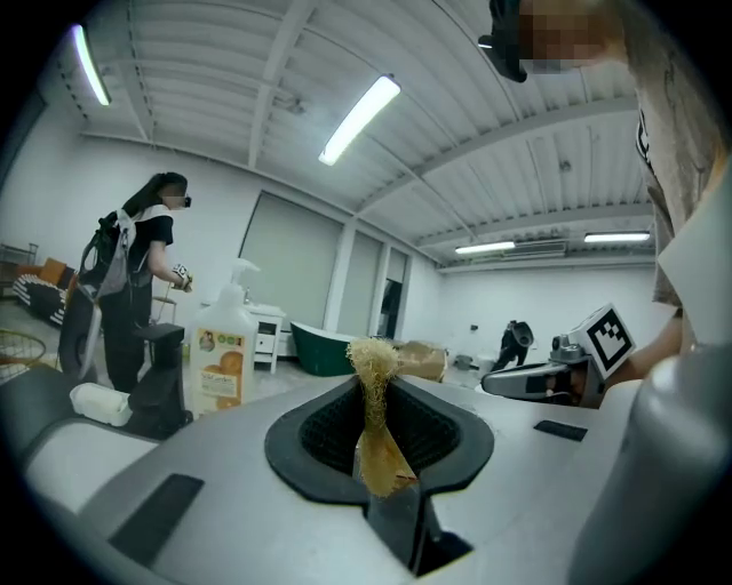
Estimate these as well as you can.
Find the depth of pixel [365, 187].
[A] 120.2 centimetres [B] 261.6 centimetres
B
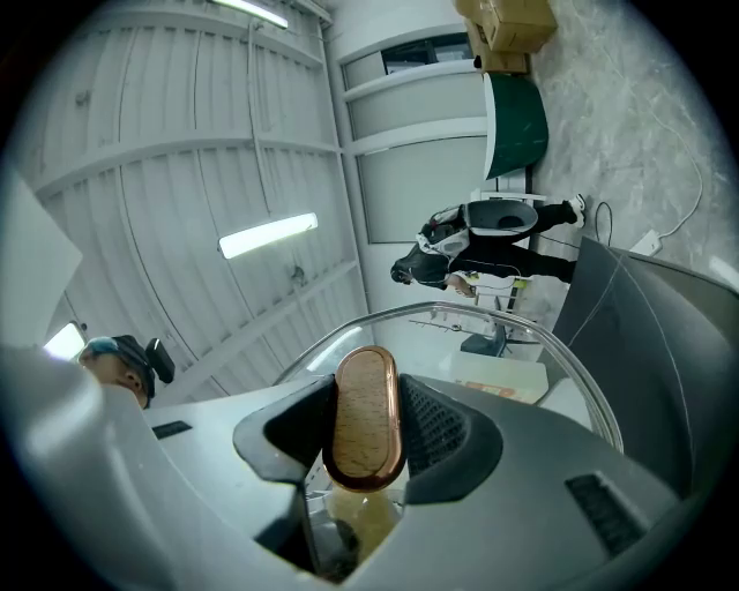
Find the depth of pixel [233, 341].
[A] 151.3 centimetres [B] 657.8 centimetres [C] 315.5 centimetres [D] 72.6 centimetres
A
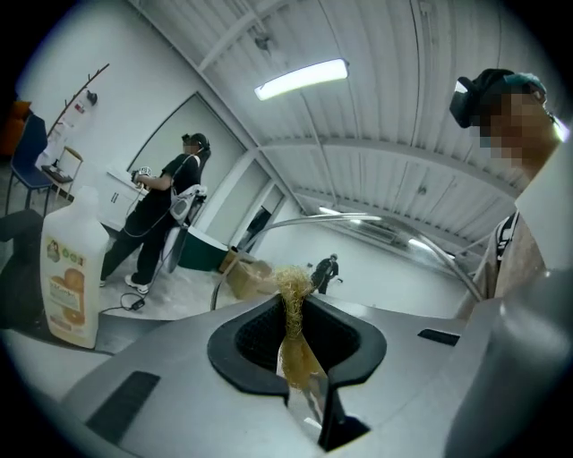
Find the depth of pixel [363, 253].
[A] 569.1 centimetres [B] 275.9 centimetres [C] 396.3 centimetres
C
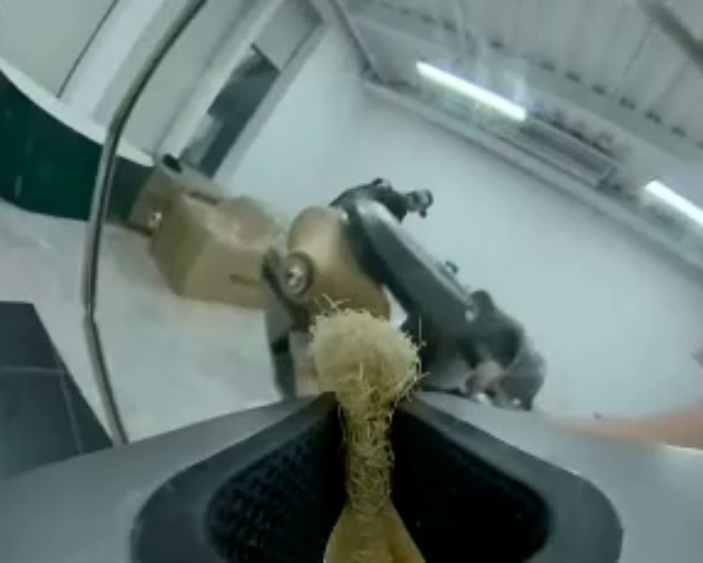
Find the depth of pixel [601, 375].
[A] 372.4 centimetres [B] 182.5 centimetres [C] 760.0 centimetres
A
